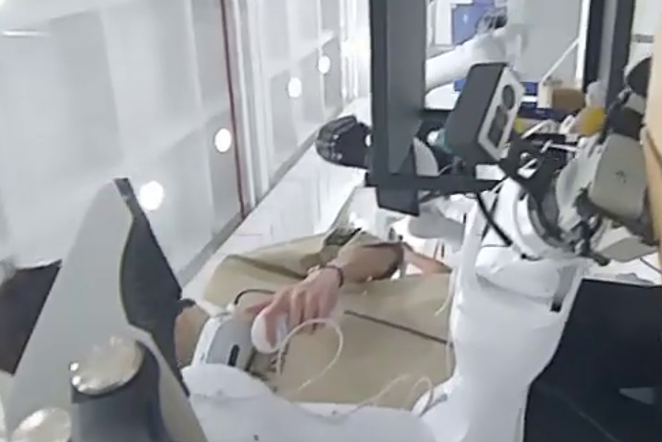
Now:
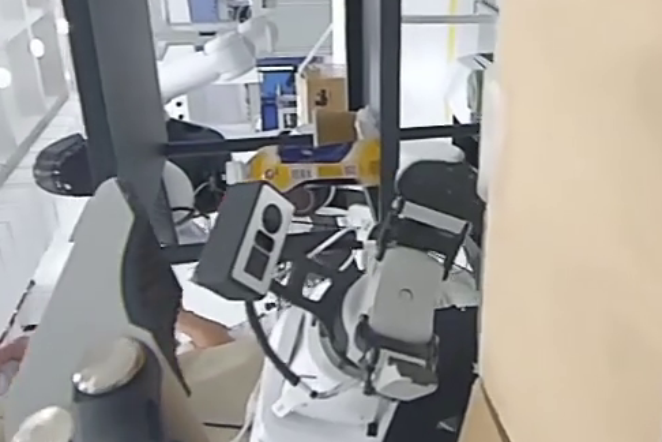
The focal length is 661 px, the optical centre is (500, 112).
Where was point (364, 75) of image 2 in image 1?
[597, 55]
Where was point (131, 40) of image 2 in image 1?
out of view
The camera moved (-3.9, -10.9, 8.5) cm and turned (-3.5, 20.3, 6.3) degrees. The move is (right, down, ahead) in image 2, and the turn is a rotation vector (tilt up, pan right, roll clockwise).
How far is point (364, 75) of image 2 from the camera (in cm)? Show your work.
Same point in image 1: (597, 55)
Lens distortion: small
With the camera's turn undone = (597, 55) rotated by (3.5, -20.3, -6.3) degrees = (351, 15)
Disparity in y = 15 − 75 = -60 px
Pixels from centre = 15 − 112 = -97 px
Depth = (focal length × move down − pixels from centre × move ahead) ÷ disparity = (661 × (-10.9) − (-97) × 8.5) ÷ (-60) = (-7204.9 − (-824.5)) ÷ (-60) = -6380.4 ÷ (-60) = 106.3 cm
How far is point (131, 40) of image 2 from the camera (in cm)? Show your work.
Same point in image 1: out of view, so can't triangulate
Depth ≈ 82.5 cm
